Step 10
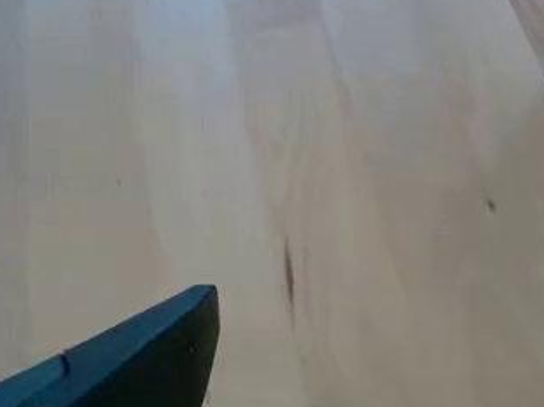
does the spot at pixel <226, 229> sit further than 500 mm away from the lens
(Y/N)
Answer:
N
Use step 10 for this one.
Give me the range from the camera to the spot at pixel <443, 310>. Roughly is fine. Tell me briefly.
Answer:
211 mm.
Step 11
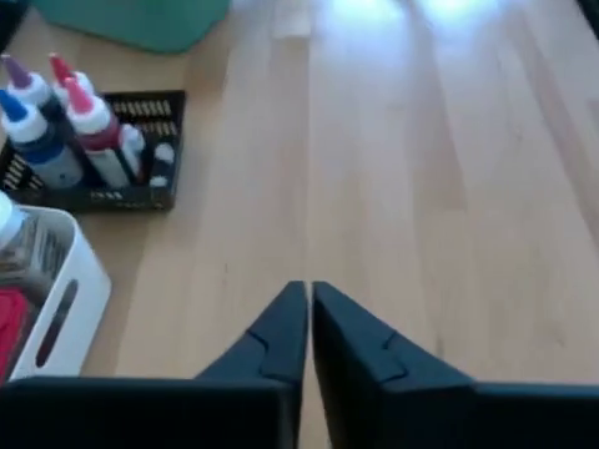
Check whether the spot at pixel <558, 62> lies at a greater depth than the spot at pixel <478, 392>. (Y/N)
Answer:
Y
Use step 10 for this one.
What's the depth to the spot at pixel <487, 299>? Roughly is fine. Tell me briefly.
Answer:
The spot at pixel <487, 299> sits about 211 mm away.
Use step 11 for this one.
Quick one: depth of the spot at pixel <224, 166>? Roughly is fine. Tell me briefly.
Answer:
388 mm from the camera.
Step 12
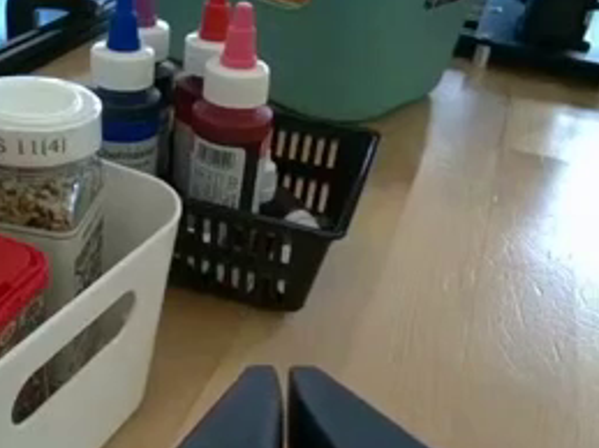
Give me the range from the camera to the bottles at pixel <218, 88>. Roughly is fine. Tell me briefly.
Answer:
I'd say 316 mm.
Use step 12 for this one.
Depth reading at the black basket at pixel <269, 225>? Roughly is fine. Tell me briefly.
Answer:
Roughly 318 mm.
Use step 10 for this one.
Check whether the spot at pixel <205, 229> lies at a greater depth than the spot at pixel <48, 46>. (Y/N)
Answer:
N
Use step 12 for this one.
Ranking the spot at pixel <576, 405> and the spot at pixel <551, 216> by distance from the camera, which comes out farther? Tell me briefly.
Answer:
The farther one is the spot at pixel <551, 216>.
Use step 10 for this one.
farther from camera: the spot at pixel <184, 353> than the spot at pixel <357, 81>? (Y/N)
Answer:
N
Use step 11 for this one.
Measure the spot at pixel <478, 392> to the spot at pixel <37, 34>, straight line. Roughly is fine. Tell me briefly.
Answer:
The distance is about 634 mm.
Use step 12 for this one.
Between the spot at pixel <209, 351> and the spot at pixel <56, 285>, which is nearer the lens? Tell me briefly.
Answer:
The spot at pixel <56, 285> is closer.
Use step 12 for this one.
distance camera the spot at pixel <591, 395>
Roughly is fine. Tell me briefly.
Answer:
About 314 mm.
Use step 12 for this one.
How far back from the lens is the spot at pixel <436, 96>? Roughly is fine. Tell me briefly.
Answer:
I'd say 584 mm.
